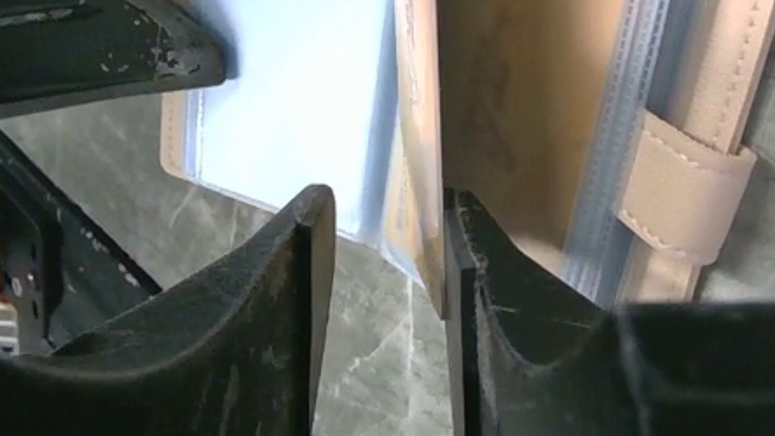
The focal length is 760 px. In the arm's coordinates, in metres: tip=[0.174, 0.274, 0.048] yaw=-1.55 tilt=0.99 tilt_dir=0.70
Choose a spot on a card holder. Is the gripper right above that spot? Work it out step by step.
Card holder: pixel (683, 159)
Where the gripper would land: (416, 197)
Gap right in the picture: about 0.047 m
Gap up in the picture: about 0.012 m
Picture right, in the arm's axes = (cos(yaw), sin(yaw)) = (cos(-1.55), sin(-1.55)) = (0.021, -1.000)
Picture up, in the arm's axes = (-sin(yaw), cos(yaw)) = (1.000, 0.021)
Move = gap right * picture right + gap up * picture up = 0.047 * (0.021, -1.000) + 0.012 * (1.000, 0.021) = (0.013, -0.047) m
Goal = tip + move = (0.174, 0.274) + (0.013, -0.047) = (0.187, 0.227) m
Length of the move = sqrt(0.013^2 + (-0.047)^2) = 0.049 m
Lined up (within 0.02 m)? 0.049 >= 0.02, so no
